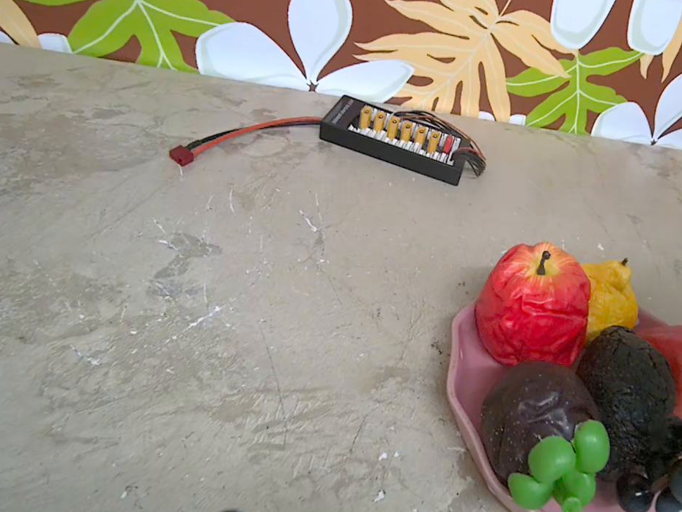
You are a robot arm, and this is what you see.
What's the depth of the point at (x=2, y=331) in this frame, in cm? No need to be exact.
Measured from the camera, the point at (x=2, y=331) is 30 cm away.
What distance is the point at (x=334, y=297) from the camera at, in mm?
The distance from the camera to the point at (x=334, y=297) is 344 mm.
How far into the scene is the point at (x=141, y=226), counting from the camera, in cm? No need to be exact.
The point at (x=141, y=226) lies at roughly 37 cm from the camera.
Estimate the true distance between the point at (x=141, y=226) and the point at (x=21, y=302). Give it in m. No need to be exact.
In the real scene, the point at (x=141, y=226) and the point at (x=21, y=302) are separated by 0.08 m, point to point.
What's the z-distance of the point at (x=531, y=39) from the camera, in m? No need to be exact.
Along the camera's viewing axis, the point at (x=531, y=39) is 0.57 m out.
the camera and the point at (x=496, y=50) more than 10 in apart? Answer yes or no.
yes
